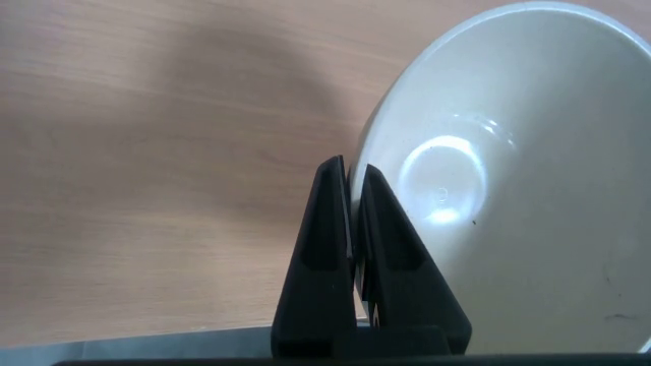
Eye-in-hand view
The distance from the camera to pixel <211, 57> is 255 millimetres.
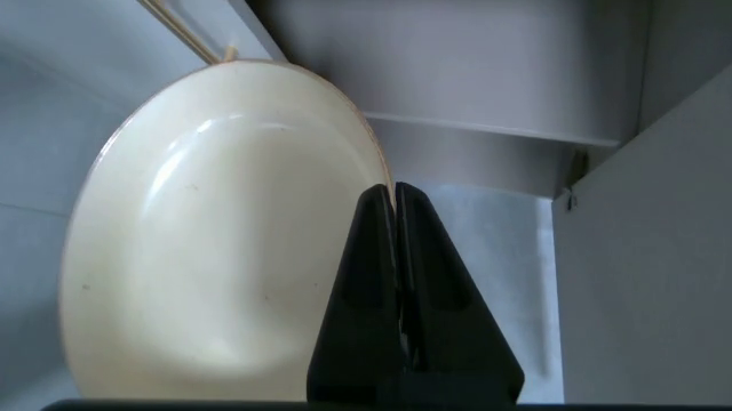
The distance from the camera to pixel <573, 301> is 585 millimetres.
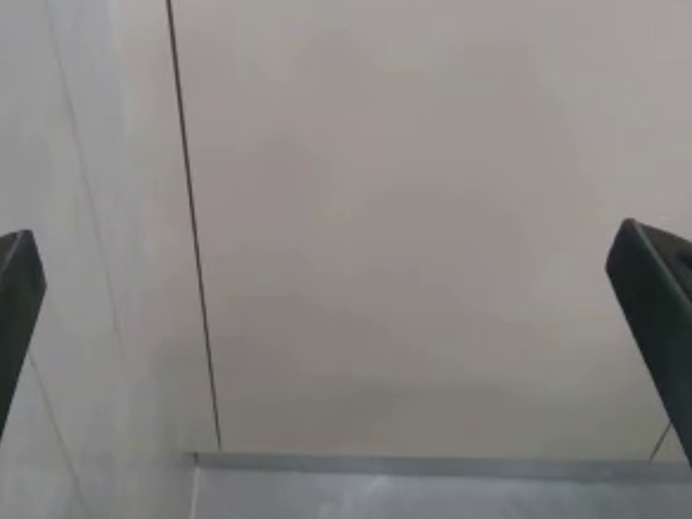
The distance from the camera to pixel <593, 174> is 551 millimetres.
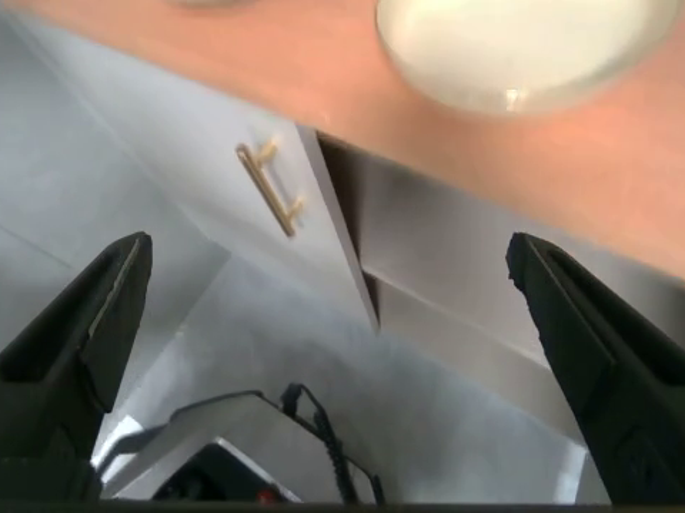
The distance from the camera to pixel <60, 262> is 750 millimetres.
